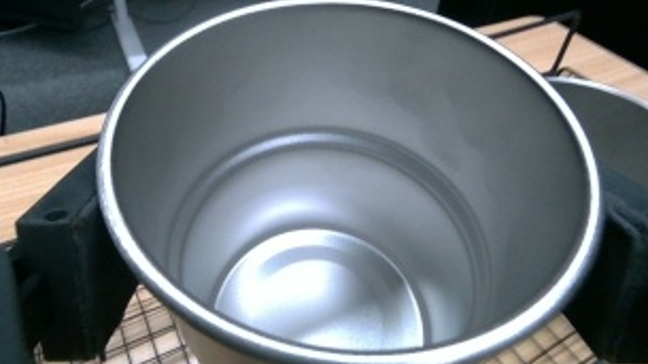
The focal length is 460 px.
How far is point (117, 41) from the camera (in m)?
1.63
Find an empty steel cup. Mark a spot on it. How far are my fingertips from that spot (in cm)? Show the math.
Where the fingertips would meet: at (322, 163), depth ≈ 11.4 cm
Empty steel cup: at (332, 228), depth ≈ 11.6 cm
Forward = object depth − fingertip depth = 11.6 − 11.4 = 0.2 cm
Right of the fingertips ≈ 0.3 cm
Down from the fingertips ≈ 1.7 cm
Total distance = √(forward² + right² + down²) = √(0.2² + 0.3² + 1.7²) = 1.7 cm
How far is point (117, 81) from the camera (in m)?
1.45
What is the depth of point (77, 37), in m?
1.63
